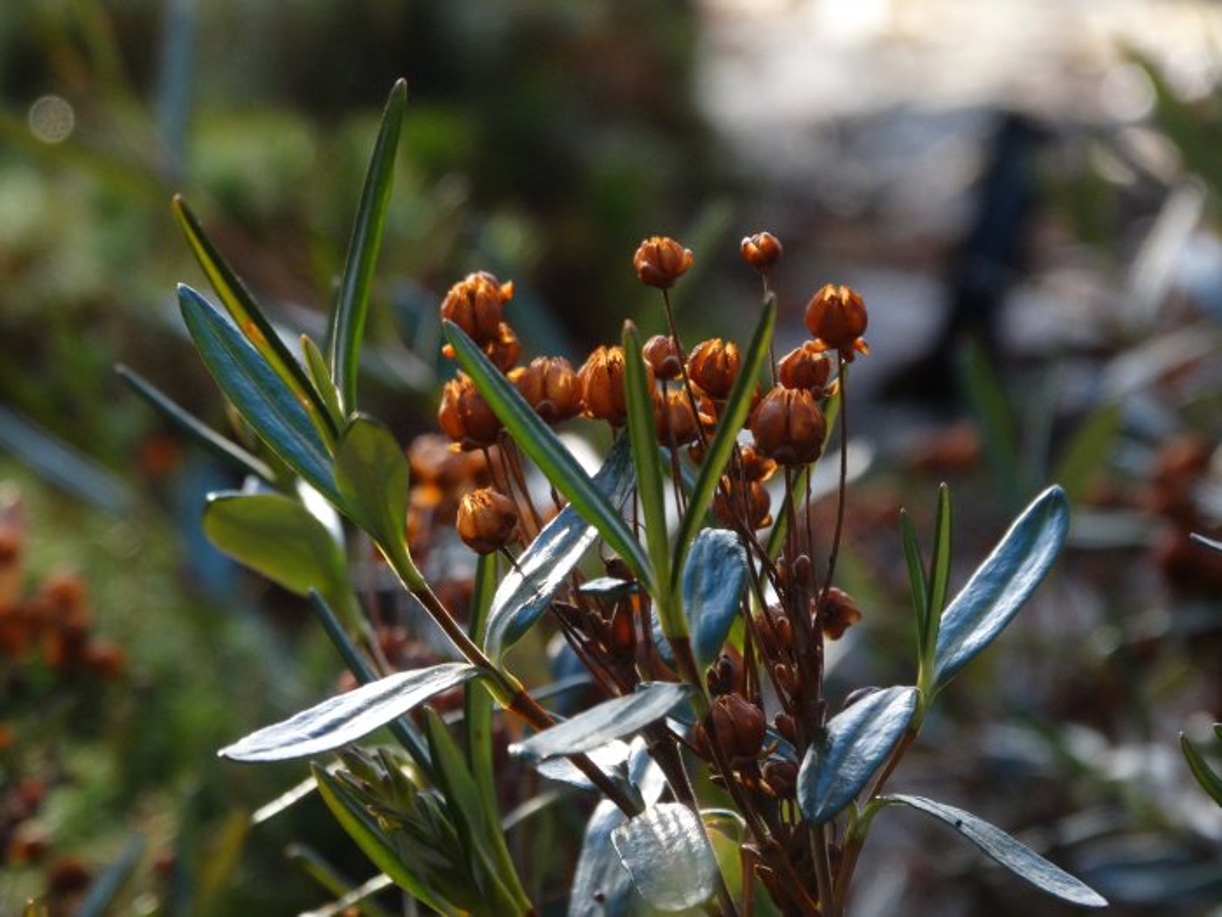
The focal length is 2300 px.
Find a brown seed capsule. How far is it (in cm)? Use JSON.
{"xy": [789, 427], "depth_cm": 16.5}
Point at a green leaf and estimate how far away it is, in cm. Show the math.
Location: (365, 252)
Opposite edges: (344, 409), (400, 81)
Apparent size = √((400 - 344)² + (409 - 81)²) = 333 px
Physical size ≈ 2.6 cm
Depth = focal length × physical size / apparent size = 2300 × 2.6 / 333 = 18.0 cm
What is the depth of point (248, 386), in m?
0.173
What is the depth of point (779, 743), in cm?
17.3
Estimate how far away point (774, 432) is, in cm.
16.5
